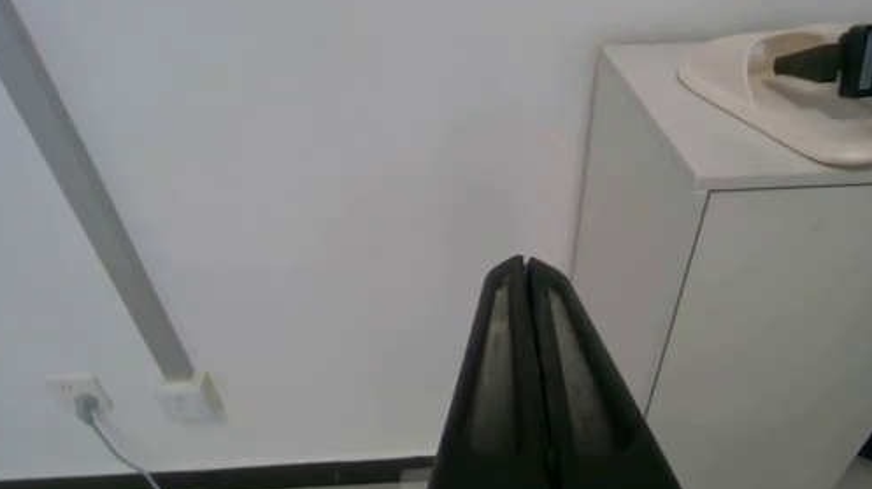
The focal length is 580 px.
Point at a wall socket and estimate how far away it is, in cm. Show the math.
Position in the image: (69, 384)
Edges: (52, 394), (104, 391)
Size in the image = √((104 - 52)² + (394 - 391)²) = 52 px
True size ≈ 6.4 cm
Distance = focal length · true size / size in the image = 580 · 6.4 / 52 = 71.4 cm
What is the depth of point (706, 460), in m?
0.498
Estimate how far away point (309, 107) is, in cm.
52.2
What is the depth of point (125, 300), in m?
0.620
